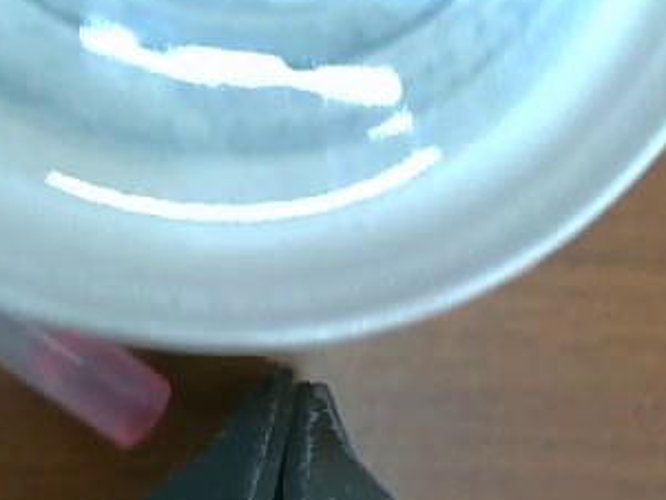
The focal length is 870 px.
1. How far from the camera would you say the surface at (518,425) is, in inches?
6.9 inches
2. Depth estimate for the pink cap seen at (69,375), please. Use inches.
5.4 inches
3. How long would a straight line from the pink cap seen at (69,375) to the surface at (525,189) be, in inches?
3.2 inches
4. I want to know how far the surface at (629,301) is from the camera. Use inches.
7.1 inches
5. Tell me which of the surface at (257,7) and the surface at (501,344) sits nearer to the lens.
The surface at (257,7)
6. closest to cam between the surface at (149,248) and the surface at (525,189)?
The surface at (149,248)
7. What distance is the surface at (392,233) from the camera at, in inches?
5.6 inches
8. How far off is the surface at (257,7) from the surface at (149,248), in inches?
1.6 inches
